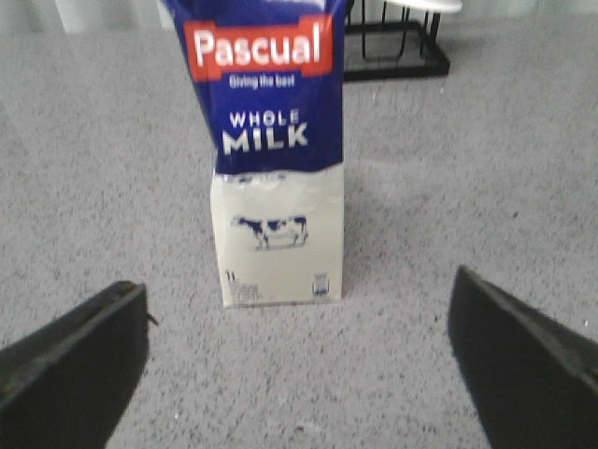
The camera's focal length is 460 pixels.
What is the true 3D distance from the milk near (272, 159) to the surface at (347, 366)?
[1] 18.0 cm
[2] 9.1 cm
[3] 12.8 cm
[3]
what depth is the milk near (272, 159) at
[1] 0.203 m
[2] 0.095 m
[1]
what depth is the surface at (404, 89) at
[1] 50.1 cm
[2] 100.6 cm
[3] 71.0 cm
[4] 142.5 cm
[1]
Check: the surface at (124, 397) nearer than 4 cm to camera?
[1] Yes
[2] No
[2]
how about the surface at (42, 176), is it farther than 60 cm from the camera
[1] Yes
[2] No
[2]
